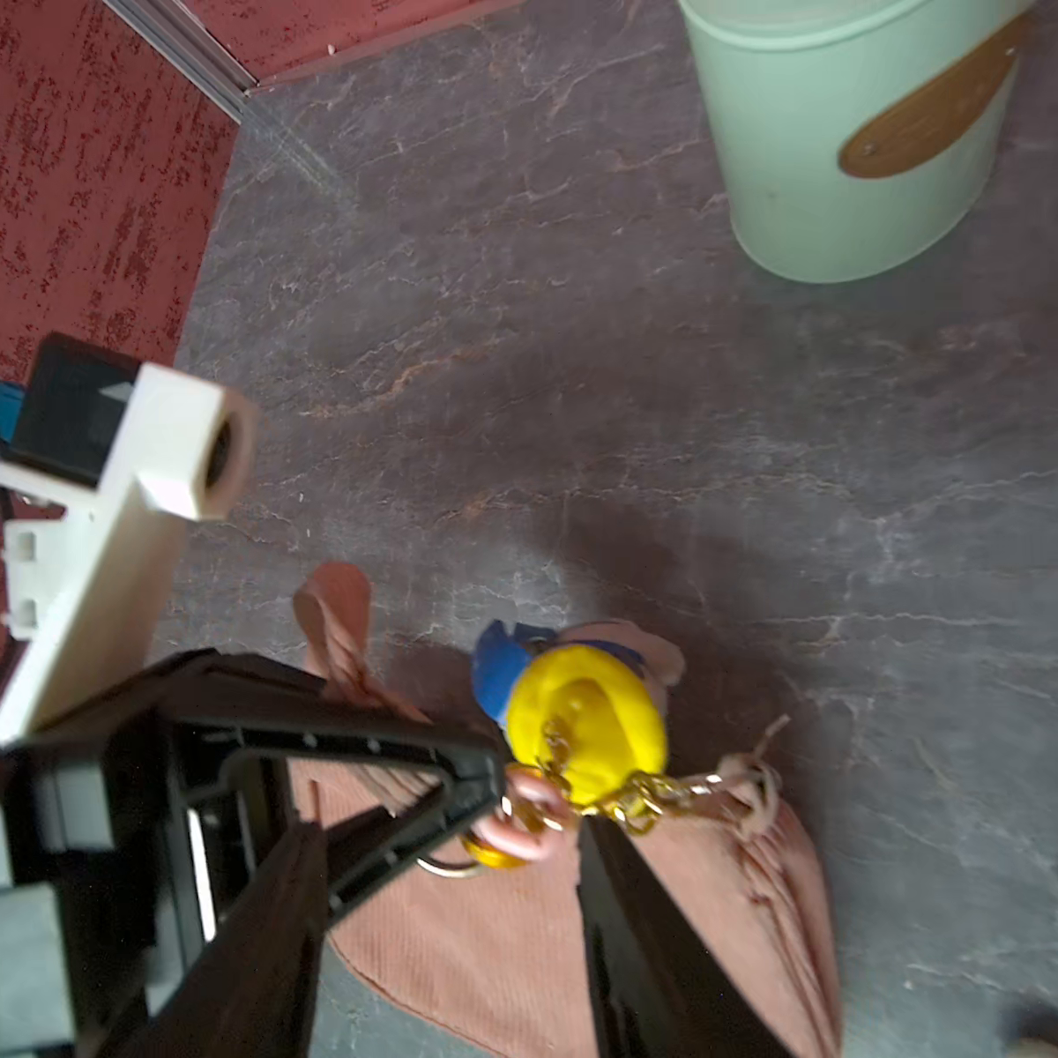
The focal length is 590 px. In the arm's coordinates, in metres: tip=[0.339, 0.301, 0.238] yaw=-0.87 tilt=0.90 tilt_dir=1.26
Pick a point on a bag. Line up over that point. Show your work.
Bag: at (523, 926)
Spot straight below the gripper: (663, 772)
Gap right in the picture ≈ -0.092 m
Gap up in the picture ≈ -0.079 m
Picture right, in the arm's axes = (cos(yaw), sin(yaw)) = (cos(-0.87), sin(-0.87)) = (0.645, -0.764)
Picture up, in the arm's axes = (-sin(yaw), cos(yaw)) = (0.764, 0.645)
Move = gap right * picture right + gap up * picture up = -0.092 * (0.645, -0.764) + (-0.079) * (0.764, 0.645) = (-0.120, 0.019) m
New position = tip + move = (0.339, 0.301) + (-0.120, 0.019) = (0.219, 0.320) m
Distance to move = sqrt((-0.120)^2 + 0.019^2) = 0.121 m
Lined up already (within 0.02 m)? 0.121 >= 0.02, so no
